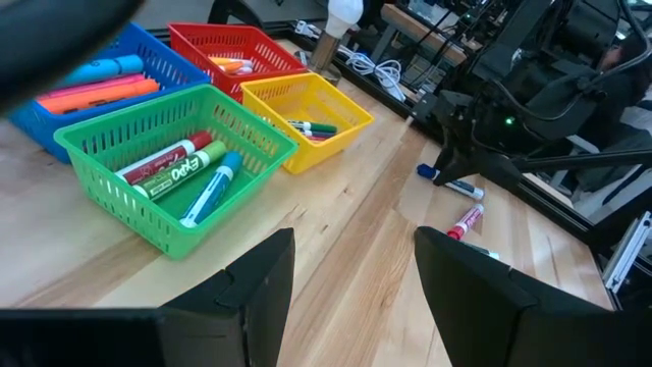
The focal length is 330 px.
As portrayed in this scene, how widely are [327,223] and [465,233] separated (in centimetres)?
20.0

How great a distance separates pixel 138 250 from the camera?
0.770ft

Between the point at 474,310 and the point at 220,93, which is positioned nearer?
the point at 474,310

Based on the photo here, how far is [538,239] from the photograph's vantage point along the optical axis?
21.39 inches

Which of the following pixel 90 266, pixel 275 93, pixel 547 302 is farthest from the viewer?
pixel 275 93

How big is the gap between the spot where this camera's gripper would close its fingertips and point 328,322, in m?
0.177

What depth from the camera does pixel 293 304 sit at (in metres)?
0.260

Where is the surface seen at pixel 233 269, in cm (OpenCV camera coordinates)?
(-2.1, 1.9, 7.4)

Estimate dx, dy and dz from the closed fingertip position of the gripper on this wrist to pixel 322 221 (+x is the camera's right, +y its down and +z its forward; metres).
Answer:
(-0.016, 0.017, 0.232)

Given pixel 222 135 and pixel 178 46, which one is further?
pixel 178 46

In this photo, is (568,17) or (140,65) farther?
(568,17)

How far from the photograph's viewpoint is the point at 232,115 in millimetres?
322

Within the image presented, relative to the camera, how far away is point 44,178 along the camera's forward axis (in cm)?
24.0

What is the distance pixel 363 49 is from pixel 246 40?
7.226 ft

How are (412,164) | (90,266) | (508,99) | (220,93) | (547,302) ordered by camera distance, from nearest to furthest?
(547,302), (90,266), (220,93), (508,99), (412,164)

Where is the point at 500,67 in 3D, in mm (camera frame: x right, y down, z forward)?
(219, -151, 415)

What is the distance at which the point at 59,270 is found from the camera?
203 mm

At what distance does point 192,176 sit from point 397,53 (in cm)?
260.9

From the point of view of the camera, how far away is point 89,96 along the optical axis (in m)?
0.287

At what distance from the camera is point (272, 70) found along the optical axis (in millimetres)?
489

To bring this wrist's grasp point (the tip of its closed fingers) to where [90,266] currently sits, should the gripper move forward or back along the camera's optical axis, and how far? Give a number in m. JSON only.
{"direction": "forward", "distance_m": 0.103}

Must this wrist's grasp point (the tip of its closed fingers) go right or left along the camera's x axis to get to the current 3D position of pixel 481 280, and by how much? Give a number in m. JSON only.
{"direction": "right", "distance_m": 0.023}

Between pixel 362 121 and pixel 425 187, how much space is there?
0.141 meters

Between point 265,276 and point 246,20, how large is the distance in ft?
2.025

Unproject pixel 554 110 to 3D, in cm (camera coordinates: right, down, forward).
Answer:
(24.8, -8.3, 35.7)

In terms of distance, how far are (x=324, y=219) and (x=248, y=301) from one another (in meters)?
0.284

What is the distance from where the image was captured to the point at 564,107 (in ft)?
1.165
